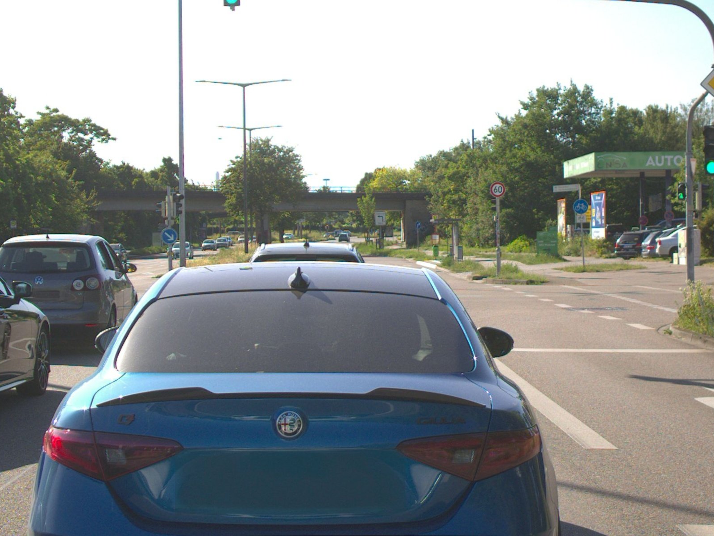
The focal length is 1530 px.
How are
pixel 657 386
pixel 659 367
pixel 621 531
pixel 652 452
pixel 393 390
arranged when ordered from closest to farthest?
pixel 393 390 → pixel 621 531 → pixel 652 452 → pixel 657 386 → pixel 659 367

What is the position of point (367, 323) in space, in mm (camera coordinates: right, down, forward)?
(35, 190, 5265)

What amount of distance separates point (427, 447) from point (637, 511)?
438 centimetres

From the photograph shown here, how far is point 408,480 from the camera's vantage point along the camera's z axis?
472cm

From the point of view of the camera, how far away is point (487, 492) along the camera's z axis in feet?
15.7

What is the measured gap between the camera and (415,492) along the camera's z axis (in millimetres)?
4684

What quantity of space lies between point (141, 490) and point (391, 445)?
0.78 m

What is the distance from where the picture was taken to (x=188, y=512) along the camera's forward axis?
4694 mm

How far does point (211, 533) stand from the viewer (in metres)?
4.68

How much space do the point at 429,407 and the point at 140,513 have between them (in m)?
0.96

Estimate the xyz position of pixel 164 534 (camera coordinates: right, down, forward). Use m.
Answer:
(-0.59, 0.81, 4.70)

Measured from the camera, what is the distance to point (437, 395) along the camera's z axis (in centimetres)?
497

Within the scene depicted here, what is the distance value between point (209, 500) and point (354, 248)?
39.5 feet

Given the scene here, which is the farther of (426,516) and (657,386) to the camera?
(657,386)

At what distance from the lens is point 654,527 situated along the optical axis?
26.9 feet

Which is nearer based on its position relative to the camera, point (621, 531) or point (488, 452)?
point (488, 452)

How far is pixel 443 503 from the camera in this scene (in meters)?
4.71

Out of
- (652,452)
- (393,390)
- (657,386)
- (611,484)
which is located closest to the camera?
(393,390)

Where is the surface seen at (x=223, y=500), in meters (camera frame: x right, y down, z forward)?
(-0.41, 0.70, 4.66)

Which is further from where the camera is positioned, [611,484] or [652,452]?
[652,452]

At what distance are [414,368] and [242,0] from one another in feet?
65.2

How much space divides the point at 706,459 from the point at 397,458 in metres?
6.70

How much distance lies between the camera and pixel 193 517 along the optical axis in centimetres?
469
